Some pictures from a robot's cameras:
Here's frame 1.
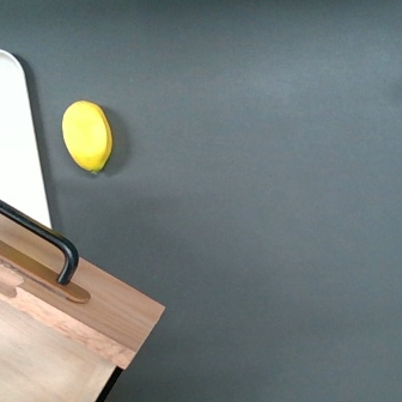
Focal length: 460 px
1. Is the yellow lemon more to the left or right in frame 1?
left
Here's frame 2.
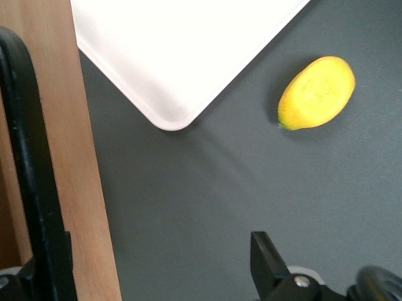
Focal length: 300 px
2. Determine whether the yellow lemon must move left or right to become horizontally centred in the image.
left
